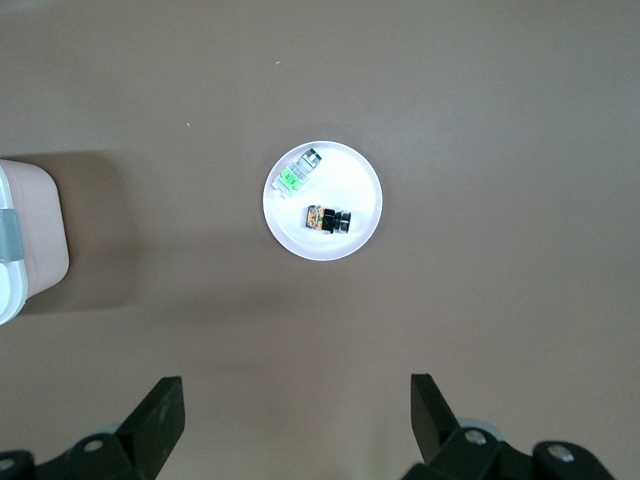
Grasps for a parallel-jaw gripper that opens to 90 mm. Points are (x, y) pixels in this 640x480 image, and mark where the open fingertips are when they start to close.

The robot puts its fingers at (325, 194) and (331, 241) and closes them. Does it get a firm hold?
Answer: Yes

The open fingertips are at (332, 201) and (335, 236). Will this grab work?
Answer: Yes

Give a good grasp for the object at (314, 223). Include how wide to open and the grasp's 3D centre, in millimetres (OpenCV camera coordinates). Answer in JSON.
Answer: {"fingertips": [[324, 235], [331, 202]], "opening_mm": 54, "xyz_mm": [9, -35, 611]}

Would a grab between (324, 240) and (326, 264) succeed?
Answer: Yes

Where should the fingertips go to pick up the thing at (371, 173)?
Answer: [[257, 191], [314, 186]]

